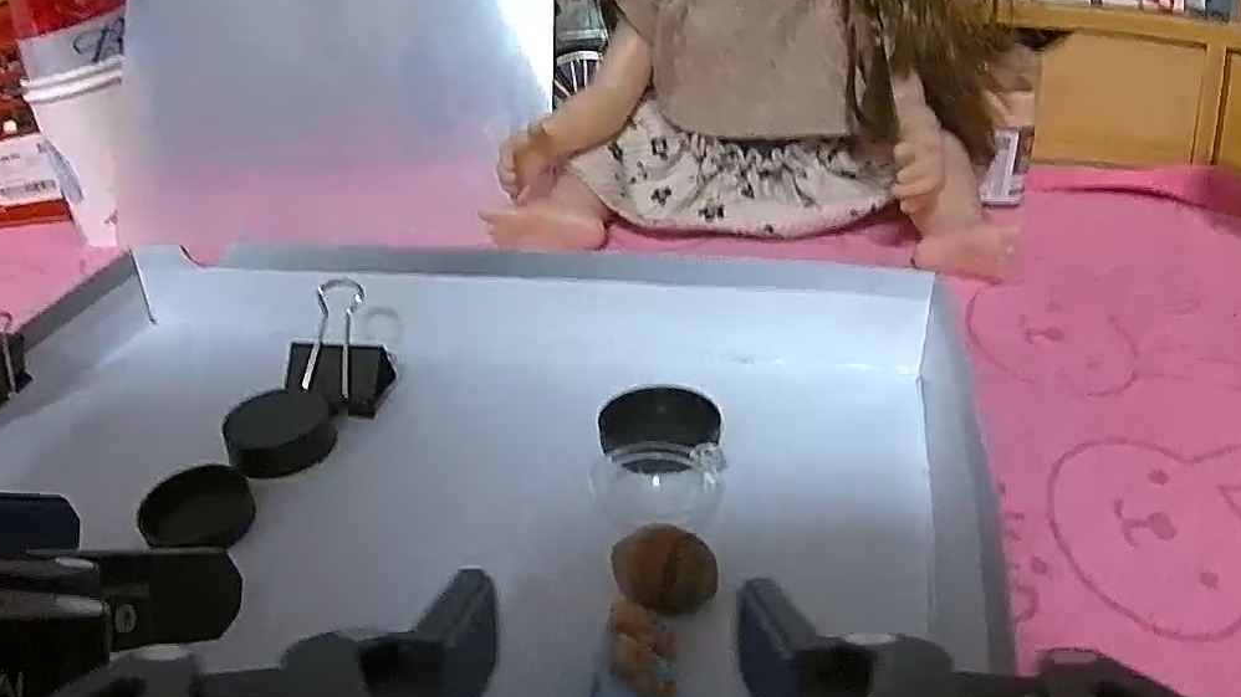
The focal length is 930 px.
Input: Judging by the image, how wide do you think the brown nut-like ball located at (x=668, y=568) is? I need it in millimeters. A rough figure will do. Digits only.
Output: 23
